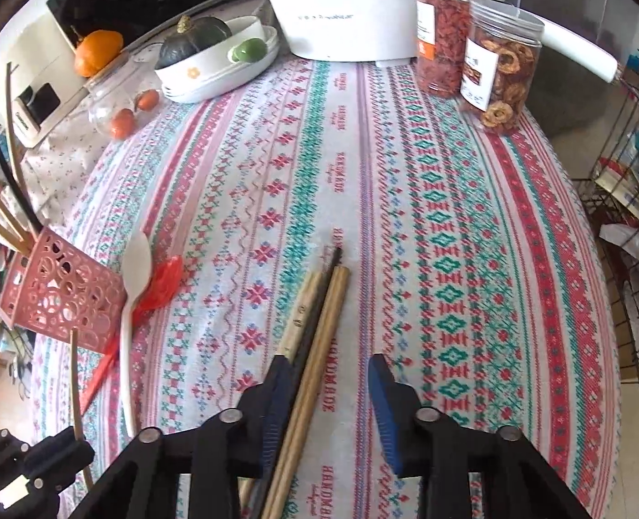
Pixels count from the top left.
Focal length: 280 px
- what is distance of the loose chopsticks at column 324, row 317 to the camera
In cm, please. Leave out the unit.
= 15.2
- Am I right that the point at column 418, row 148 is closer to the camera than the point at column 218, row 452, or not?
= no
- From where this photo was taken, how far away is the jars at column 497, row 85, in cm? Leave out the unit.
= 15.2
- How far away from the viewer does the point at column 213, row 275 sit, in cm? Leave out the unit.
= 18.5
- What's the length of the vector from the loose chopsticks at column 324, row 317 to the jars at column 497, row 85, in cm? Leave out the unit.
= 21.5
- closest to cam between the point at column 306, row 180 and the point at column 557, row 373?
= point at column 557, row 373
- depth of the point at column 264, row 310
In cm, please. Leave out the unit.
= 16.6
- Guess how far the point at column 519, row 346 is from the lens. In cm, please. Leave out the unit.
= 12.3
